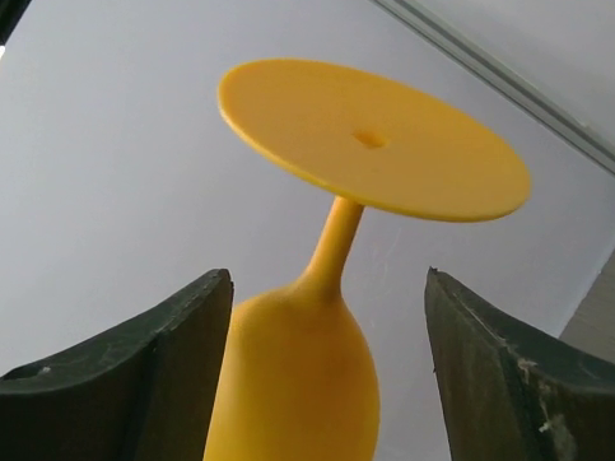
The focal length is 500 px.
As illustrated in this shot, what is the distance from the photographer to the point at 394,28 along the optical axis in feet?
2.443

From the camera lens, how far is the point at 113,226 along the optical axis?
74.4 centimetres

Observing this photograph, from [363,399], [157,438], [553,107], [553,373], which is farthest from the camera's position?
[553,107]

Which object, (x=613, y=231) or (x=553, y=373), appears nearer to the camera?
(x=553, y=373)

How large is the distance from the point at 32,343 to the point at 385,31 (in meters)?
0.703

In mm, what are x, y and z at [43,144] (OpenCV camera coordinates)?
(-373, -122, 723)

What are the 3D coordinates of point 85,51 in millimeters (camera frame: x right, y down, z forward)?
(-311, -252, 711)

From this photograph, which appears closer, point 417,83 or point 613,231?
point 417,83

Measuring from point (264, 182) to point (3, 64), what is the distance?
1.291 feet

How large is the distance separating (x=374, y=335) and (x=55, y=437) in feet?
2.562

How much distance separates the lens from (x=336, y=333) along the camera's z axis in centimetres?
14.7

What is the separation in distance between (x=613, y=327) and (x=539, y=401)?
0.749 meters

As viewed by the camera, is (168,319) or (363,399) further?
(363,399)

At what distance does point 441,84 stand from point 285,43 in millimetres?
246

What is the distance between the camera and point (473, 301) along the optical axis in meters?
0.113

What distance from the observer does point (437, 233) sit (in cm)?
79.9

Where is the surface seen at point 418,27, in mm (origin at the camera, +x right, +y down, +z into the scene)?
(167, -306, 737)

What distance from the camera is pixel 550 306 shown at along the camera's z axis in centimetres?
83.3

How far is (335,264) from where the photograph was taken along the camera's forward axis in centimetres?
14.4

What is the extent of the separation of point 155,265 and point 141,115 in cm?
22.0

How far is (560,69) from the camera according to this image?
65.1 centimetres

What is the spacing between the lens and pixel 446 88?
0.765 m

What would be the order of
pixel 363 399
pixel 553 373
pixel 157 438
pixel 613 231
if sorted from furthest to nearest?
pixel 613 231, pixel 363 399, pixel 157 438, pixel 553 373
